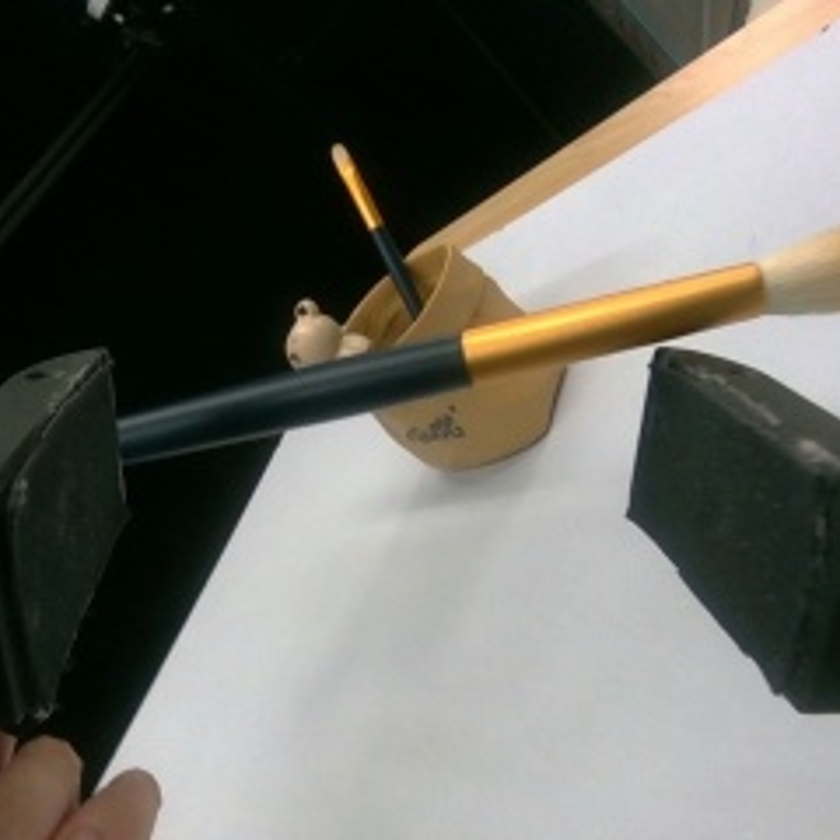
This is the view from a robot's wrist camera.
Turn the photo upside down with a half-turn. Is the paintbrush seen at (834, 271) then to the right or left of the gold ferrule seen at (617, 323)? left
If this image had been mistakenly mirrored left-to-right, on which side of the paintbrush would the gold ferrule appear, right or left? right
